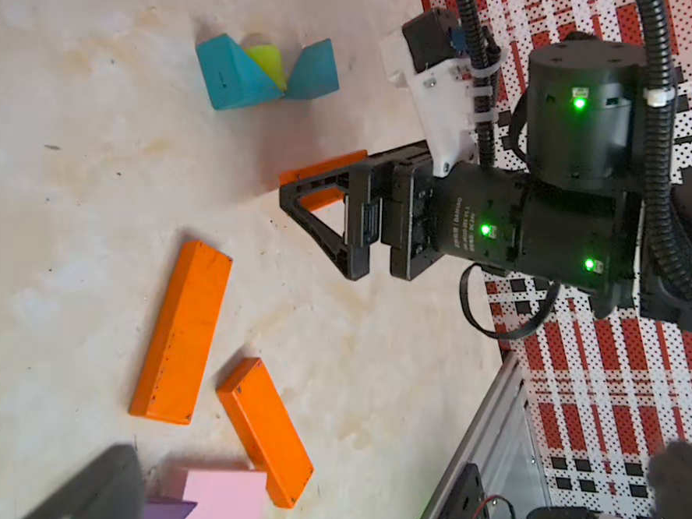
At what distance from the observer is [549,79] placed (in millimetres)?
233

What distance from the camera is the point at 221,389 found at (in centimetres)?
33.2

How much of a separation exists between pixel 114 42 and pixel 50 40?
3.4 cm

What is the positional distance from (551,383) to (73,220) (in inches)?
25.65

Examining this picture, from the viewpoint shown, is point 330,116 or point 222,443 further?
point 330,116

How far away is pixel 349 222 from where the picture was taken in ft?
0.99

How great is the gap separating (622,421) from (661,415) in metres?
0.05

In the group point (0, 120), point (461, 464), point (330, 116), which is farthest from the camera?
point (461, 464)

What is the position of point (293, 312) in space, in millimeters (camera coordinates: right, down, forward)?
(-35, 33, 389)

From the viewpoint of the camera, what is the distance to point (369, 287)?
18.62 inches

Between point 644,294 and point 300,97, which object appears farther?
point 300,97

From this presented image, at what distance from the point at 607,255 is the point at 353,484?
265 mm

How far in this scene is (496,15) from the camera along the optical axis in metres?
0.62

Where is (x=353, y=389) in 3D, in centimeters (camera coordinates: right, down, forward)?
(0.9, 9.3, 44.0)

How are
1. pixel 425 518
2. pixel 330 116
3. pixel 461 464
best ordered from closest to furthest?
pixel 330 116, pixel 425 518, pixel 461 464

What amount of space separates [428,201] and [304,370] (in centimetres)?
15.4

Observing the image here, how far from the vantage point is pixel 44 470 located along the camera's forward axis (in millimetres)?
256

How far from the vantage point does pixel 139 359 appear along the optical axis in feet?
0.96

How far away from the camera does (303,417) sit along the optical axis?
1.285ft

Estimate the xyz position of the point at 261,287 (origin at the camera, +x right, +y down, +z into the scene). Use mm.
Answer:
(-54, 15, 366)

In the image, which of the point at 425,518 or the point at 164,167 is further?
the point at 425,518

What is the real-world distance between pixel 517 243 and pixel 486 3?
0.45m

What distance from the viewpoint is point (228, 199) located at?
0.35 meters
